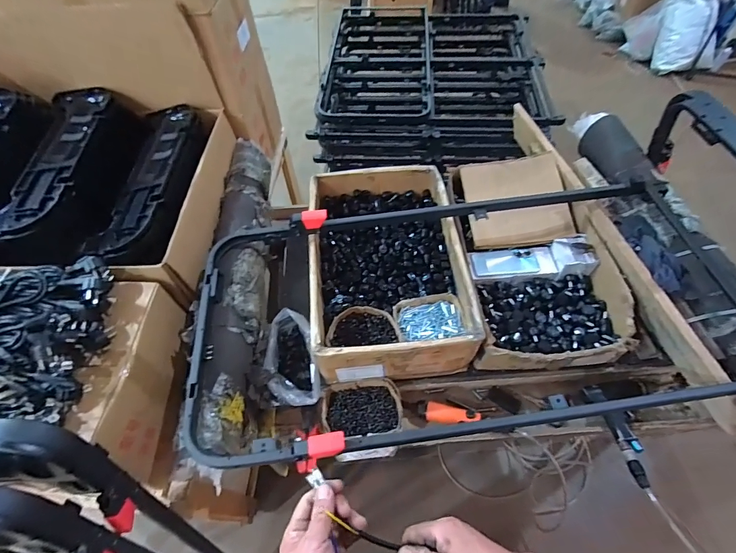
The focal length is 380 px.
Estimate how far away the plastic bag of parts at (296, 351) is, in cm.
86.6
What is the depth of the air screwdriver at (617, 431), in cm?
78.2
